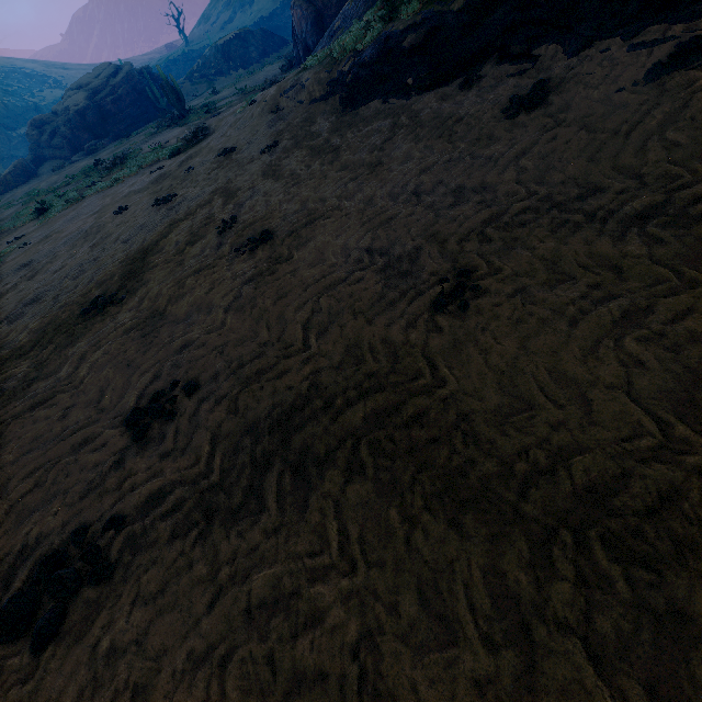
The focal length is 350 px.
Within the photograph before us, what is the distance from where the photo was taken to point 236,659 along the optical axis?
1.88 metres

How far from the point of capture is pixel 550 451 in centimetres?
212

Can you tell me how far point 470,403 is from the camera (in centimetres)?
251

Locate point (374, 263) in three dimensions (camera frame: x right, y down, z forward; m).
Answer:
(0.28, -1.04, 4.18)

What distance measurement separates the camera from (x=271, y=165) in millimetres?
8422

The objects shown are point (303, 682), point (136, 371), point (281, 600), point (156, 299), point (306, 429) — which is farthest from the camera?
point (156, 299)

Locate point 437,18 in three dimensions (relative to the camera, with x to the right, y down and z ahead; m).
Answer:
(1.85, -7.15, 7.54)

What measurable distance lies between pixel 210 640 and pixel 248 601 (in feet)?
0.87

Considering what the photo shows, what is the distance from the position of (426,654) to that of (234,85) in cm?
4070

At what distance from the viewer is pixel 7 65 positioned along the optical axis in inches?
2751

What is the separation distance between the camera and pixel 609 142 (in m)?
3.95

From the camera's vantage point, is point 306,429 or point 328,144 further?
point 328,144

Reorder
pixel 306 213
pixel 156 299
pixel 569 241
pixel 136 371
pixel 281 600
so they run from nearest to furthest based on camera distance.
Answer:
pixel 281 600
pixel 569 241
pixel 136 371
pixel 156 299
pixel 306 213

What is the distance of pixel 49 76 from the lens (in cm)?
6894

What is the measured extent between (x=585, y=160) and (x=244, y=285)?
4415 mm

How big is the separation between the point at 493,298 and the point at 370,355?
1.21 m

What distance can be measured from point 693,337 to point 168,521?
388 centimetres

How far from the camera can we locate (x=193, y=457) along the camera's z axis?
2.99m

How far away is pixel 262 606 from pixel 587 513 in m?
1.89

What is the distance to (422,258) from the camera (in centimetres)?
391

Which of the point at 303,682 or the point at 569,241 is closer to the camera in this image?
the point at 303,682

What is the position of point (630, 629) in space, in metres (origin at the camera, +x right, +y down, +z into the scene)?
(1.21, 1.21, 1.53)

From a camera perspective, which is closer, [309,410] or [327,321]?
[309,410]
